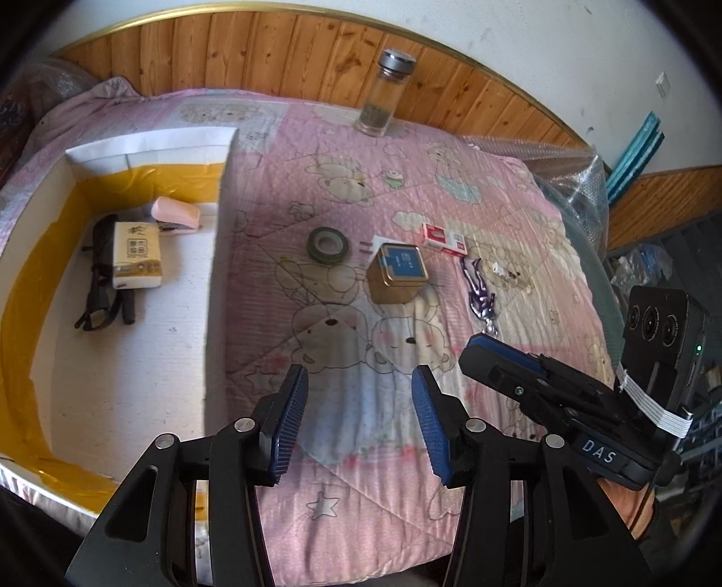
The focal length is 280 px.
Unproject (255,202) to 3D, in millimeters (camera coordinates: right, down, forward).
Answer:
(-130, -124, 324)

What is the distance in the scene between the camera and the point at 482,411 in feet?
0.917

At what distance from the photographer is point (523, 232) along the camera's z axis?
497mm

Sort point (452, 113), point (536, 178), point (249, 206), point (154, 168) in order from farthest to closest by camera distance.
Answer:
point (536, 178) → point (452, 113) → point (249, 206) → point (154, 168)

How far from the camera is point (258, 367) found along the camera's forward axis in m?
0.237

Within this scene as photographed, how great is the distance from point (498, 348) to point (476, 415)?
0.158 metres

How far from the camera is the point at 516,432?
0.912 ft

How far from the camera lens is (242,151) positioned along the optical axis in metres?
0.367

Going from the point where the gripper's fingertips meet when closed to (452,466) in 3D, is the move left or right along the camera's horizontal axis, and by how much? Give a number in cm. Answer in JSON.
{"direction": "right", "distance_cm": 2.7}

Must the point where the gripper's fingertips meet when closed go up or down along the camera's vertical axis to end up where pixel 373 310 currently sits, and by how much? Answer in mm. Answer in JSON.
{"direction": "up", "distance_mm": 23}

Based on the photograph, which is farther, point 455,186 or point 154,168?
point 455,186

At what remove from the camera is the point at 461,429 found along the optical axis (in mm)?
74

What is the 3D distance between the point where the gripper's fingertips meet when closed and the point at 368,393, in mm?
137

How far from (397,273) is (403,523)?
250 millimetres

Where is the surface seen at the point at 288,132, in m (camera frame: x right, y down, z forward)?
(-0.123, -0.297, 0.421)

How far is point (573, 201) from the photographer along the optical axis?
0.725 meters

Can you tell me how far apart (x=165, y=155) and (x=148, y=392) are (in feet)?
0.754

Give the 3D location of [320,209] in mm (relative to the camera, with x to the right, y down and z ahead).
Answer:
(-48, -118, 351)

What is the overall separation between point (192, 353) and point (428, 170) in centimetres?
49.4

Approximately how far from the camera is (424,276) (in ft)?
0.931

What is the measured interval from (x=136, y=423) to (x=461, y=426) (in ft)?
0.847

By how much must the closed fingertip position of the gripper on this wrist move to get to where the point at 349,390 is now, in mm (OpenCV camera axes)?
(-7, 50, 121)

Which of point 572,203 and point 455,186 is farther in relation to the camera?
point 572,203

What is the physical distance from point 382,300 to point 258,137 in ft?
1.144

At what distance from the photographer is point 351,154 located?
1.425 ft

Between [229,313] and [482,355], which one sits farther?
[229,313]

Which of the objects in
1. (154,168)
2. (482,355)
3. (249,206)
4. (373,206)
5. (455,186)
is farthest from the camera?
(455,186)
